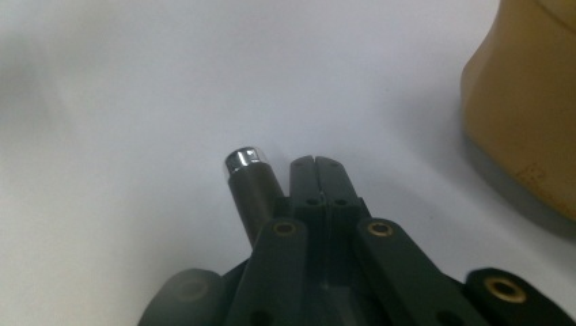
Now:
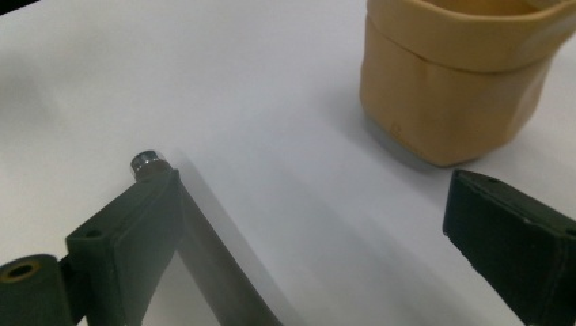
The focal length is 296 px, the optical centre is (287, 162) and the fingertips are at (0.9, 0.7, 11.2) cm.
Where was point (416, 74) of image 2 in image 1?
out of view
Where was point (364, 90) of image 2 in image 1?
[476, 107]
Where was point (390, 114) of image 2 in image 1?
[527, 153]
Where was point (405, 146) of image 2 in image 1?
[542, 198]
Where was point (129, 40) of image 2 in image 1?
[145, 18]
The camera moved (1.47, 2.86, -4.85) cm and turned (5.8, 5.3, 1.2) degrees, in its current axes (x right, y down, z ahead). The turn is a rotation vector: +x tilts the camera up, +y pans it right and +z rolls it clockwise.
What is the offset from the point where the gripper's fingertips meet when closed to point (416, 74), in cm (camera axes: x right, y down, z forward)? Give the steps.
Match in image 1: out of view, so can't triangulate
Depth ≈ 11.9 cm
Right of the camera = (x - centre x) · depth / focal length = (416 - 287) · 11.9 / 296 = 5.2 cm
Down from the camera = (y - centre y) · depth / focal length = (74 - 162) · 11.9 / 296 = -3.5 cm
Offset = (right, down, depth) - fingertips = (5.2, -3.5, 11.9) - (0.9, 0.7, 11.2) = (4.3, -4.2, 0.7) cm
Would closing now pinch that exact spot? no
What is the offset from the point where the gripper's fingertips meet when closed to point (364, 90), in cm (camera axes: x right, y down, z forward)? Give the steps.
Match in image 1: (476, 107)
Lens distortion: small
Corrected for the turn = (476, 107) rotated by (-5.8, -5.3, -1.2) degrees = (436, 136)
Parallax in x = 436 - 364 = 72 px
Pixels from centre = 436 - 287 = 149 px
Depth = (focal length · move right - pixels from centre · move ahead) / parallax = (296 · 1.47 - 149 · (-4.85)) / 72 = (435.12 - (-722.65)) / 72 = 1157.77 / 72 = 16.1 cm
Right of the camera = (x - centre x) · depth / focal length = (364 - 287) · 16.1 / 296 = 4.2 cm
Down from the camera = (y - centre y) · depth / focal length = (90 - 162) · 16.1 / 296 = -3.9 cm
Offset = (right, down, depth) - fingertips = (4.2, -3.9, 16.1) - (0.9, 0.7, 11.2) = (3.3, -4.6, 4.9) cm
Would closing now pinch that exact spot? no
